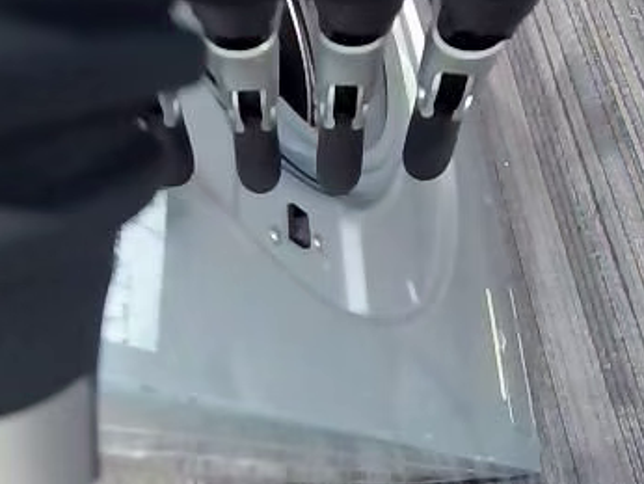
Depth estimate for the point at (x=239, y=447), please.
197 mm
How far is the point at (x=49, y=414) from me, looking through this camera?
66 mm
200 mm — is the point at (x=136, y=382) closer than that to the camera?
yes
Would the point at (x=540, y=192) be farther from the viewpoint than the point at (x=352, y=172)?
yes
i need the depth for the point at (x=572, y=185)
584 mm
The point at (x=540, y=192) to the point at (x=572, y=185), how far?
30 mm
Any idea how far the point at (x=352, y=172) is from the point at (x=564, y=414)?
432 mm
